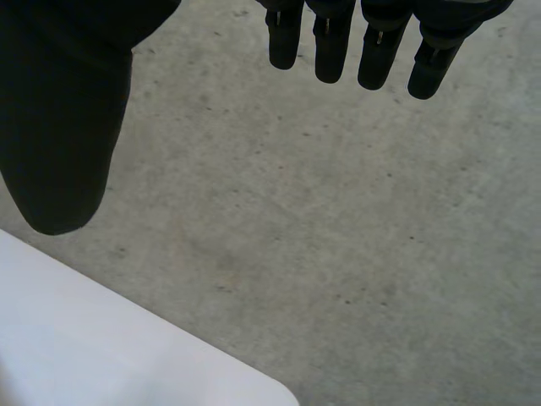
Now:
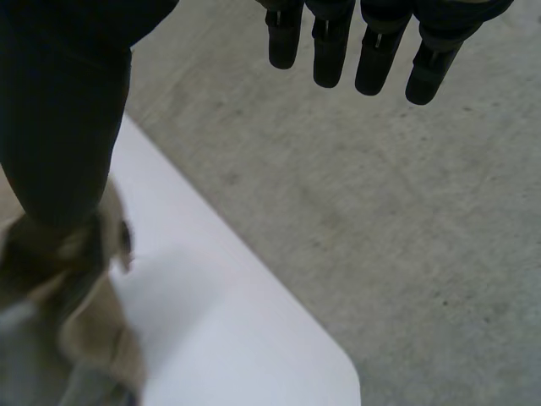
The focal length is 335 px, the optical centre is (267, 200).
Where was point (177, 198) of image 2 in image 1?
[64, 290]
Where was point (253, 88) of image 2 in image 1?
[116, 162]
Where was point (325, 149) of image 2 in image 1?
[200, 199]
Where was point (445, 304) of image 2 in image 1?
[347, 302]
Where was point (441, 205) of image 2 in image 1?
[314, 218]
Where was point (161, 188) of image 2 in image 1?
[41, 285]
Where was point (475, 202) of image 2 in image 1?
[339, 208]
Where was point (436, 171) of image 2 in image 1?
[300, 191]
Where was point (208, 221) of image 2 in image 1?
[104, 302]
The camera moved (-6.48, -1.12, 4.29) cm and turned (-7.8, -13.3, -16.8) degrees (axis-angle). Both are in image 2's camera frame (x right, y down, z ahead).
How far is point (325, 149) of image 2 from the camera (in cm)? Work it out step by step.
In image 1: (200, 199)
Lens distortion: small
Without the rotation = (200, 199) rotated by (7.8, 13.3, 16.8) degrees = (287, 146)
Disparity in x = 287 - 325 = -38 px
Pixels from centre = 287 - 267 = 20 px
Depth = (focal length · move right - pixels from centre · move ahead) / disparity = (335 · (-6.48) - 20 · 4.29) / (-38) = (-2170.8 - 85.8) / (-38) = -2256.6 / (-38) = 59.4 cm
